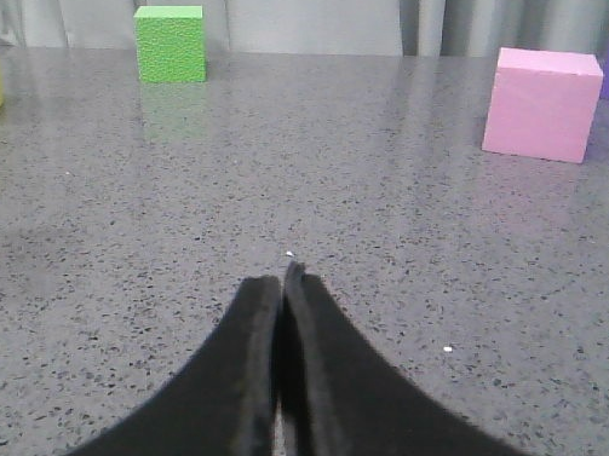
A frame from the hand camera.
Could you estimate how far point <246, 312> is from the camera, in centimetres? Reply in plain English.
Point <246, 312> is at a depth of 10.0 cm.

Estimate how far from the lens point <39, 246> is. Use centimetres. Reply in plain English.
Point <39, 246> appears at a camera distance of 28.9 cm.

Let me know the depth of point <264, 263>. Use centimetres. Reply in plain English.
The camera is separated from point <264, 263> by 28.3 cm.

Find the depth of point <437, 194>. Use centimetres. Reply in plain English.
The z-distance from the camera to point <437, 194> is 35.2 cm.

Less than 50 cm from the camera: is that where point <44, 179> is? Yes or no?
yes

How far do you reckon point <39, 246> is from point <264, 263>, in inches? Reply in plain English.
Between point <39, 246> and point <264, 263>, the distance is 4.4 in.

